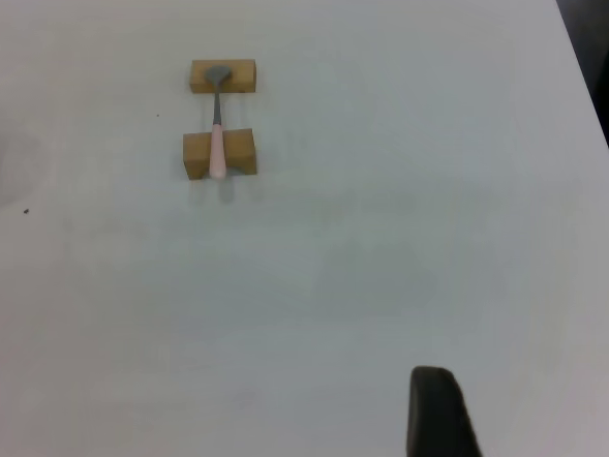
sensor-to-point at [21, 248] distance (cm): 52.7
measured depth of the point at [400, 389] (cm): 47.0
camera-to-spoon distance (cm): 53.1
